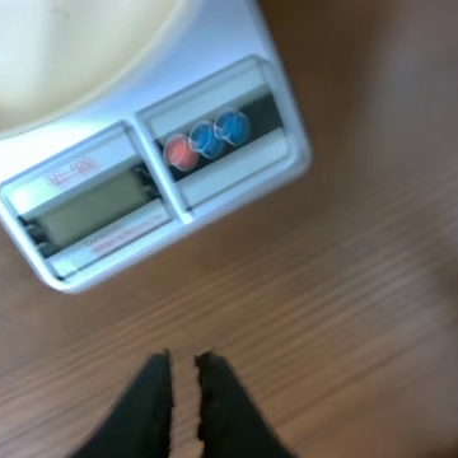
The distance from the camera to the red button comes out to 8 in.
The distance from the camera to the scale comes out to 8 in.
